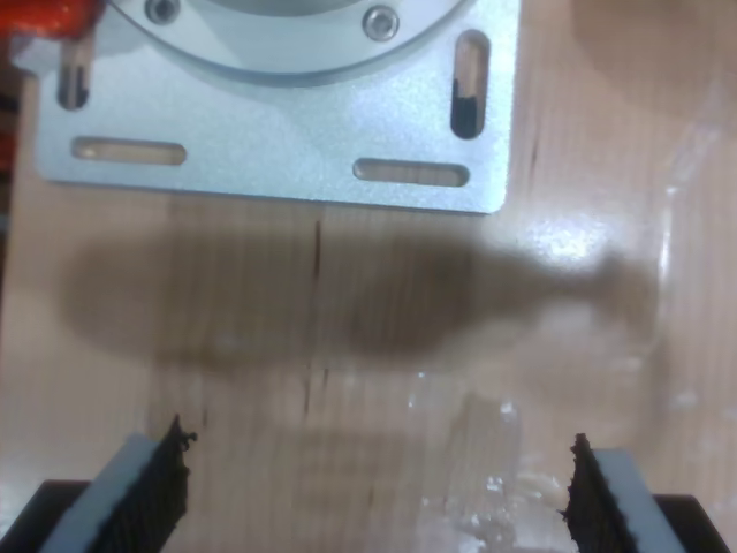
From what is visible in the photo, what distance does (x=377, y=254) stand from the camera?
0.199 metres

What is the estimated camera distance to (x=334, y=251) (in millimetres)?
200

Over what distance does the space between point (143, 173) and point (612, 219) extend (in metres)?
0.133

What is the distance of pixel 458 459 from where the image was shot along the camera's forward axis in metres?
0.200

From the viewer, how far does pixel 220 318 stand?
0.661ft

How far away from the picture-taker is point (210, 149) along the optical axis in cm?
19.8

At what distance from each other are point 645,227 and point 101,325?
6.18 inches

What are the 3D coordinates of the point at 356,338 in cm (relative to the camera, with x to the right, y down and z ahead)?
(-0.6, 1.8, 20.0)

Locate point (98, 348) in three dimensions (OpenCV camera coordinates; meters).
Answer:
(-0.080, 0.021, 0.203)

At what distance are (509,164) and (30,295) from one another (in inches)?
5.60

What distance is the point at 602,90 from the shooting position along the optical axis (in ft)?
0.651

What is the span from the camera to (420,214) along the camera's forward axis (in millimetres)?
199

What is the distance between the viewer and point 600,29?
0.650 feet

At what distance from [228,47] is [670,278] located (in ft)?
0.450
